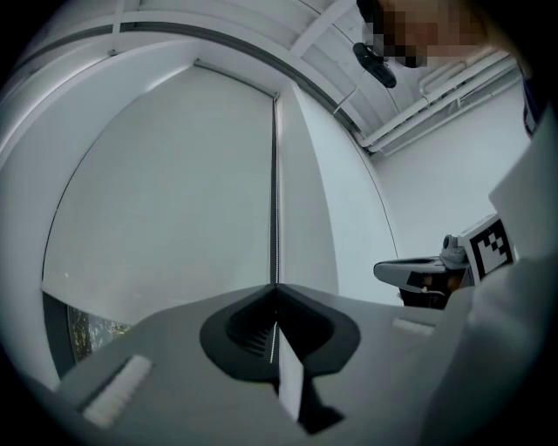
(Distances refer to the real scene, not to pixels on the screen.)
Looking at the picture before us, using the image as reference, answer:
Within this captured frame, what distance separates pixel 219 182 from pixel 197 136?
23.0cm

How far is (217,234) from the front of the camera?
0.37m

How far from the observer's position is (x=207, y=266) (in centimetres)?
32.8

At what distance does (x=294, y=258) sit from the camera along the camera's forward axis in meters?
0.39

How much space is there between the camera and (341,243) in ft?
0.96

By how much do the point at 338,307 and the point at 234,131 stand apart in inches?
27.59

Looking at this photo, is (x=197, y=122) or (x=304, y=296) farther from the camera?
(x=197, y=122)

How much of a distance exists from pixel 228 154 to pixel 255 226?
0.31 metres

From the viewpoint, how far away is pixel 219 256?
356 mm

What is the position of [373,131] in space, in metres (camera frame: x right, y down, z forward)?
(1.249, -1.142, 1.250)

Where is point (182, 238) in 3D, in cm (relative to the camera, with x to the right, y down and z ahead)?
(-25.2, 4.8, 31.4)

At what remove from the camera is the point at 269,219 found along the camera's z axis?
0.49 metres

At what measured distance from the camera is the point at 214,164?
432mm

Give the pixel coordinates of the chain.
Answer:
[276,192]

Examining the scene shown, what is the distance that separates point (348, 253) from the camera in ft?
0.98

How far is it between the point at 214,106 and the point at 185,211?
0.59m

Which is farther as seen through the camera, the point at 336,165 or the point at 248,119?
the point at 248,119

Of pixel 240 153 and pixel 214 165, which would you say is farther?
pixel 240 153
